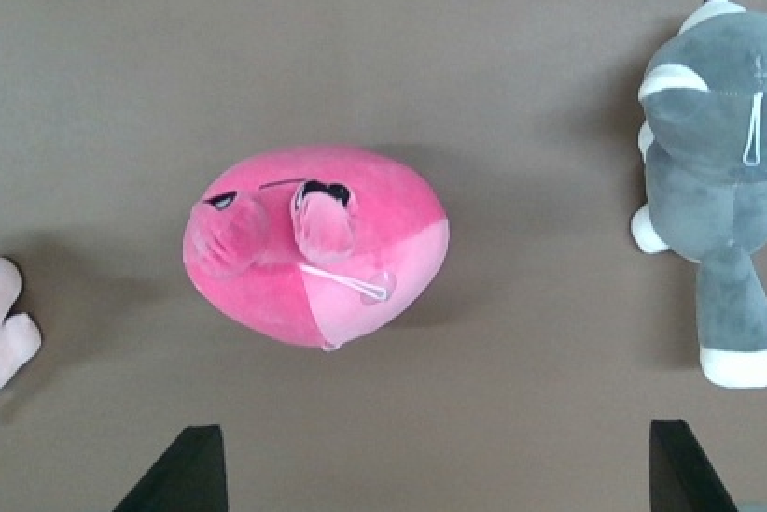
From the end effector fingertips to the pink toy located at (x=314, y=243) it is 11 in.
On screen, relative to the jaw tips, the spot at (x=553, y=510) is lower.
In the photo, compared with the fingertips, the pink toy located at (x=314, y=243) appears higher.
